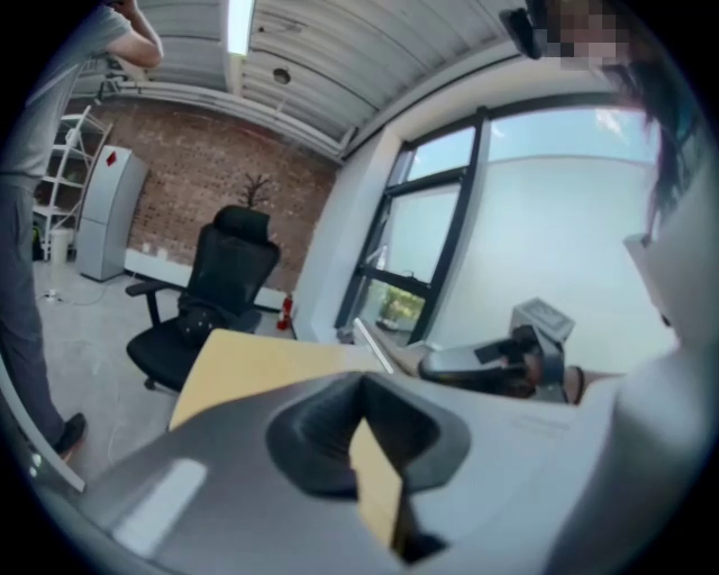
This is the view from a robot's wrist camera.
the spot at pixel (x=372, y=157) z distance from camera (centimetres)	146.5
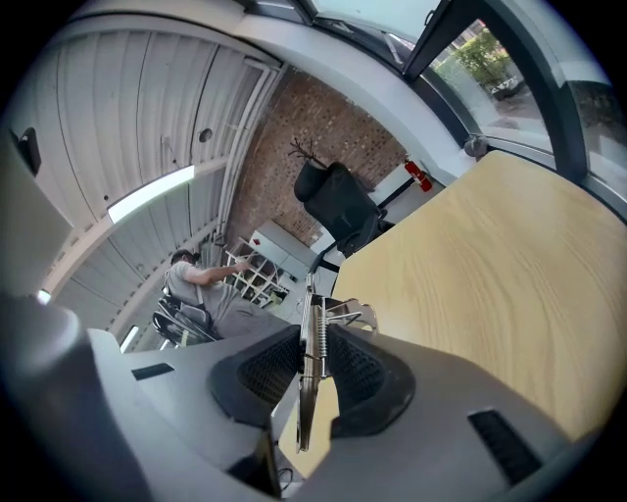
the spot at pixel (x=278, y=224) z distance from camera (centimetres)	328.0
